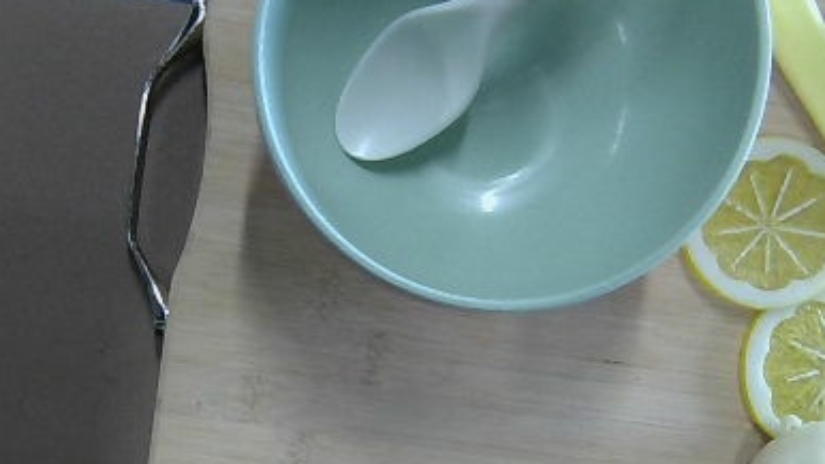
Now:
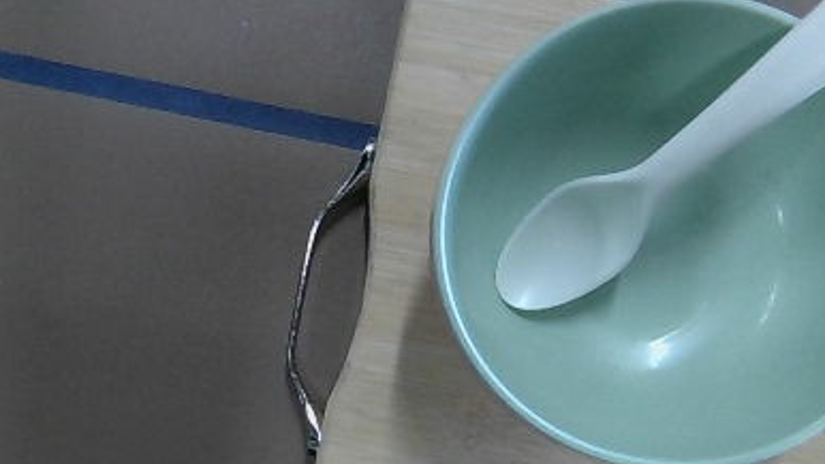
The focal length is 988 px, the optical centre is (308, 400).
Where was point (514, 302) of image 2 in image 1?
[354, 152]
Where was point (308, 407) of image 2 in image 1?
[153, 284]
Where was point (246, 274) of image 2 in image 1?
[78, 144]
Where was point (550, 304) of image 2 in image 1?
[394, 153]
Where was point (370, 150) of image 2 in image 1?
[201, 0]
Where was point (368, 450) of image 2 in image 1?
[218, 325]
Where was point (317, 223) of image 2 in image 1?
[149, 84]
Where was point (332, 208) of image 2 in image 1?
[165, 67]
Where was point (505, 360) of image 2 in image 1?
[344, 209]
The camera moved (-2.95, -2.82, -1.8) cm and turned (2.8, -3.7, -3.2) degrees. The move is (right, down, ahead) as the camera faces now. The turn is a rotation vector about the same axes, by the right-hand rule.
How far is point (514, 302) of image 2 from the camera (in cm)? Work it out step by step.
In image 1: (354, 152)
Lens distortion: small
With the camera's turn undone = (354, 152) rotated by (-2.8, 3.7, 3.2) degrees = (430, 206)
Disparity in y = 206 − 302 = -96 px
Pixels from centre = 206 − 400 = -194 px
Depth = (focal length × move down − pixels from centre × move ahead) ÷ disparity = (988 × (-2.82) − (-194) × (-1.8)) ÷ (-96) = (-2786.16 − 349.2) ÷ (-96) = -3135.36 ÷ (-96) = 32.7 cm
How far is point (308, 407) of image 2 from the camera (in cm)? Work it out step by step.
In image 1: (153, 284)
Lens distortion: small
With the camera's turn undone = (153, 284) rotated by (-2.8, 3.7, 3.2) degrees = (224, 327)
Disparity in x = 224 − 308 = -84 px
Pixels from centre = 224 − 308 = -84 px
Depth = (focal length × move right − pixels from centre × move ahead) ÷ disparity = (988 × (-2.95) − (-84) × (-1.8)) ÷ (-84) = (-2914.6 − 151.2) ÷ (-84) = -3065.8 ÷ (-84) = 36.5 cm
